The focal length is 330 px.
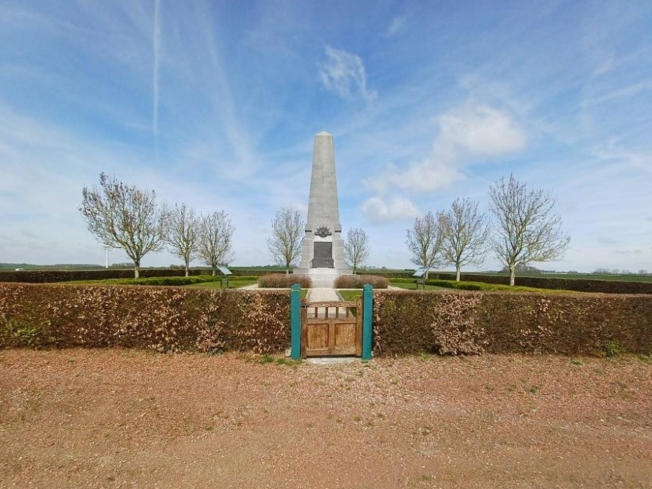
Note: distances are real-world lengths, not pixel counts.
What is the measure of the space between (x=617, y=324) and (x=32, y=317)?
43.8ft

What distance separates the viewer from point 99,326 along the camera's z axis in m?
7.46

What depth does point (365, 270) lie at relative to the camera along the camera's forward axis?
136ft

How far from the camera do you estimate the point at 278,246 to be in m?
36.3

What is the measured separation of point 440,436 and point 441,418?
0.50 meters

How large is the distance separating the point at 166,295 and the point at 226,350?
1811mm

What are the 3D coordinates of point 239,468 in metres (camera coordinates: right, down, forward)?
(-0.88, 2.28, 3.35)

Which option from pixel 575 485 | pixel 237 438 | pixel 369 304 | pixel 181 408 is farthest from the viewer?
pixel 369 304

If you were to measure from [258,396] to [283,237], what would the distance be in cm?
3128

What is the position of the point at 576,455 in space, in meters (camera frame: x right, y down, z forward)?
(2.81, 2.38, 3.62)

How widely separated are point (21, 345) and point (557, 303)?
12.2 meters

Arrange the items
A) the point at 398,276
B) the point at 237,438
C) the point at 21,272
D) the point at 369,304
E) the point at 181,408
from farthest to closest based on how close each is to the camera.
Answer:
1. the point at 398,276
2. the point at 21,272
3. the point at 369,304
4. the point at 181,408
5. the point at 237,438

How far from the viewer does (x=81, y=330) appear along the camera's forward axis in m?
7.46

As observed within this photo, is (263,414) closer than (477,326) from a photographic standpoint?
Yes

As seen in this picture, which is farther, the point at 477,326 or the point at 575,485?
the point at 477,326

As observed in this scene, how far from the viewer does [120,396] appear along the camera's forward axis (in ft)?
16.5

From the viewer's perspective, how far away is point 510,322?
732cm

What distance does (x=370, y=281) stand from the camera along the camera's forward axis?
20800 millimetres

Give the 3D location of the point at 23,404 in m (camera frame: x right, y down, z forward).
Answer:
(-4.28, 2.27, 4.75)

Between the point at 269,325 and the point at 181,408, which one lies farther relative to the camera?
the point at 269,325

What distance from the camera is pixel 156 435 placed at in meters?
3.95

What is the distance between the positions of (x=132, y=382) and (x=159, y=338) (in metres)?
1.74

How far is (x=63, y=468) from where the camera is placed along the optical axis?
3.35 meters
